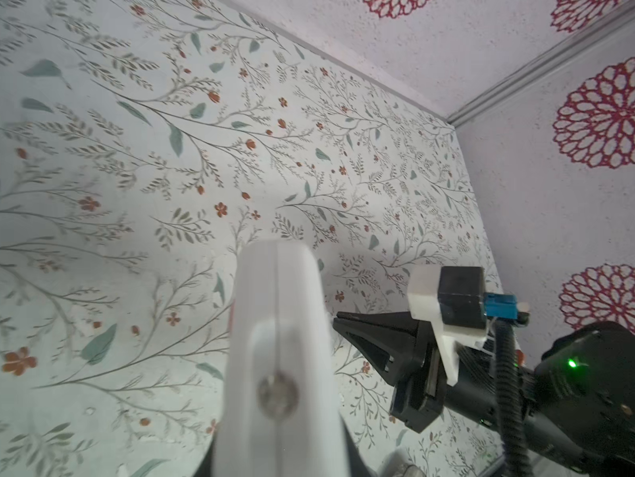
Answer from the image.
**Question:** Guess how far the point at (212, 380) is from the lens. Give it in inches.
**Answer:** roughly 10.0 in

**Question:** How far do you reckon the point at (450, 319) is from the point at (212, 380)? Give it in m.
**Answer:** roughly 0.217 m

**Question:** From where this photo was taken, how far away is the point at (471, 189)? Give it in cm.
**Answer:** roughly 77.7 cm

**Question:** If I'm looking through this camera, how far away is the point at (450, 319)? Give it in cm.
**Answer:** roughly 20.0 cm

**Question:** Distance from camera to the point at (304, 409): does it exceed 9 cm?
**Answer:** nope

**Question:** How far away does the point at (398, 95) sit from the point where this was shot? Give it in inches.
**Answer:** roughly 26.6 in

